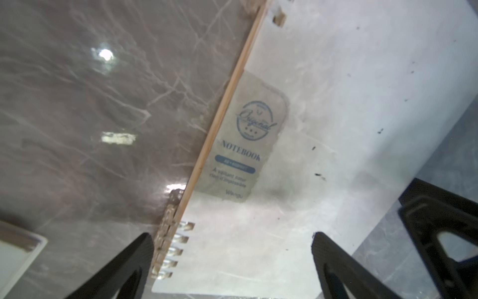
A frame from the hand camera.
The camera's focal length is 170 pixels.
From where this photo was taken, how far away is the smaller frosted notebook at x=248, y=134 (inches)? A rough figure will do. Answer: 4 in
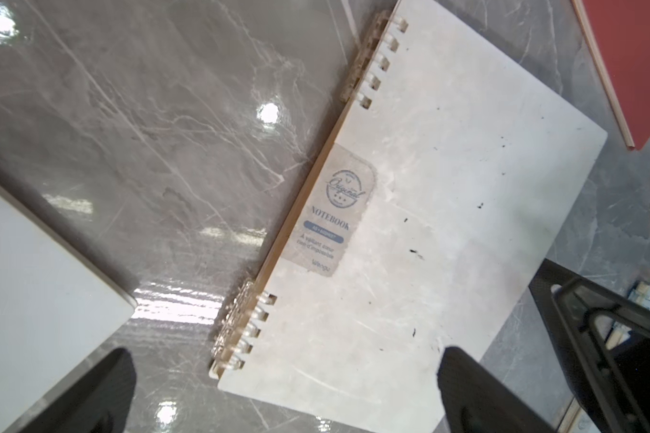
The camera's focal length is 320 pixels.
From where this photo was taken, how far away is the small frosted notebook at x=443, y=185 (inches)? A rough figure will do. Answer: 7 in
